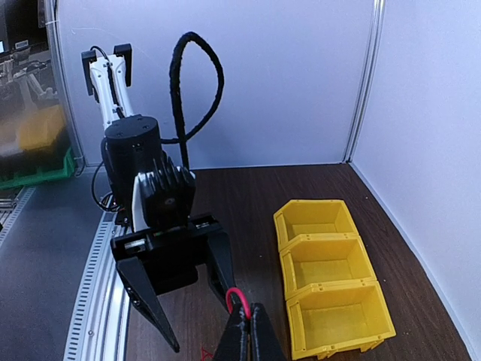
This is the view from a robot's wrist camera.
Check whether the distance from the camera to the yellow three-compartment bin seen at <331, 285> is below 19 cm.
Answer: no
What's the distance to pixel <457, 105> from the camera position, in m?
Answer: 0.431 m
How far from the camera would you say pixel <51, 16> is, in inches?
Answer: 19.5 in
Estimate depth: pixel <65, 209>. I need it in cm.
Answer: 63.3 cm
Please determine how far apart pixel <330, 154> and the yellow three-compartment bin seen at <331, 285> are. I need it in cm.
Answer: 63.1 cm
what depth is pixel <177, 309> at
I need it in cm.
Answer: 44.6 cm
